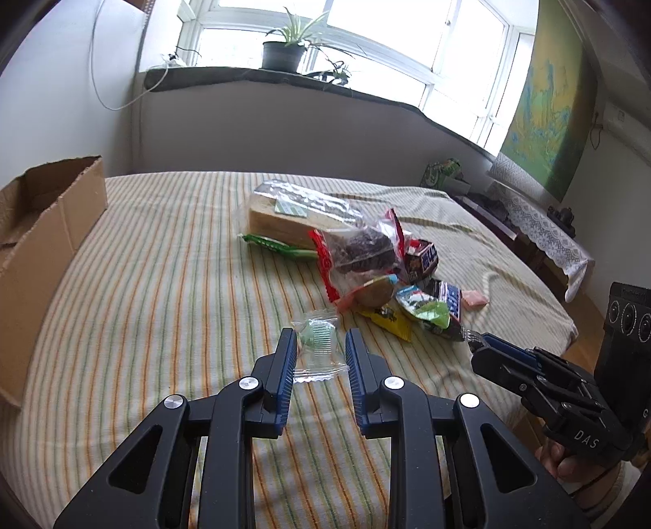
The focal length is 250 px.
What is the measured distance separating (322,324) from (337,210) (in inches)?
5.32

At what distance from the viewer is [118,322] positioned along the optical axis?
0.117 meters

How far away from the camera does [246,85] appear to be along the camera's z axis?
0.553 m

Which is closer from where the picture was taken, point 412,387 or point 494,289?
point 412,387

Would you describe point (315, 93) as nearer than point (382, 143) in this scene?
Yes

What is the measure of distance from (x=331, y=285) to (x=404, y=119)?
2.768 feet

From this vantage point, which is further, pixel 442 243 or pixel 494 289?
pixel 442 243

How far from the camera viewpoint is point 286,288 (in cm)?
18.4

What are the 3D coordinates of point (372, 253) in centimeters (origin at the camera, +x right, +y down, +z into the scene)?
(3.4, -0.8, 18.3)

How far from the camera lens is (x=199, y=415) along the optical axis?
6.2 cm

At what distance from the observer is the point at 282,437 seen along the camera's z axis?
10.1 centimetres

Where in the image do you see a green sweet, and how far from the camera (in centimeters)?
[319,338], 11.7 centimeters

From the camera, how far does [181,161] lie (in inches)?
24.57

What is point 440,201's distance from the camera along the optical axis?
47.5cm

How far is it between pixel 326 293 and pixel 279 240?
2.57 inches

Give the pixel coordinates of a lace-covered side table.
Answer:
(542, 228)

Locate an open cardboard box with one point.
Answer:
(48, 240)

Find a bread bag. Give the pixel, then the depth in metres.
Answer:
(293,211), 0.216 metres

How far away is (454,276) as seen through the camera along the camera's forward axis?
0.265 metres

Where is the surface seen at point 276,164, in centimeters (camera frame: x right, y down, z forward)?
(-15.3, -31.7, 74.1)

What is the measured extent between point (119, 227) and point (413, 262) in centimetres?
28.6
